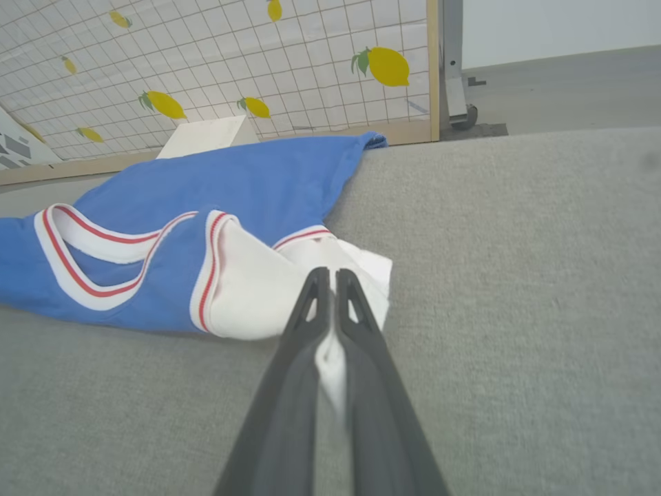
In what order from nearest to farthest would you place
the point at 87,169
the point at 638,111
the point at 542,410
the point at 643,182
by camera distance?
the point at 542,410, the point at 643,182, the point at 638,111, the point at 87,169

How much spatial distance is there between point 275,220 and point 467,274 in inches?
5.60

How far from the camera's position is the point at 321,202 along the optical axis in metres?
0.277

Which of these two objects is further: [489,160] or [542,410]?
[489,160]

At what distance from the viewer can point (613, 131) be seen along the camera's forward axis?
0.284 m

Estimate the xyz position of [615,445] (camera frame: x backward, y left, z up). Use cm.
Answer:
(-15.3, -13.0, -9.0)

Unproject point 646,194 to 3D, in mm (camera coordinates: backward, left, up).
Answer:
(-230, -215, 36)

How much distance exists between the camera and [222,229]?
0.158m

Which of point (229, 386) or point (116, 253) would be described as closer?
point (229, 386)

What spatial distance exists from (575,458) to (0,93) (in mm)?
1455

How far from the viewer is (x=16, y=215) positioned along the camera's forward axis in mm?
418

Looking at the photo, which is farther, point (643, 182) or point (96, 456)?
point (643, 182)

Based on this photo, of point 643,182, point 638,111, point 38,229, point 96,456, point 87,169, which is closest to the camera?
point 96,456

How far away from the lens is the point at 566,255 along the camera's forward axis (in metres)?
0.213

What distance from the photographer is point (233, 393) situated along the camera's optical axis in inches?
8.09

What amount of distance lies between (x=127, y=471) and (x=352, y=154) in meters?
0.292

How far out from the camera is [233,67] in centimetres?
76.7

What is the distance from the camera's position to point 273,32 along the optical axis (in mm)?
691

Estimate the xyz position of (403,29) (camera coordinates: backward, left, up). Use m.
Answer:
(-0.649, -0.140, 0.420)

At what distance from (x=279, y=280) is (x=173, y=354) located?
13.4 centimetres

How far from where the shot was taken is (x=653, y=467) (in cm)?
14.6

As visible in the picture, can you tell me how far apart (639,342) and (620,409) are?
0.126 feet

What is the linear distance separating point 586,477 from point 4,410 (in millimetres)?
370
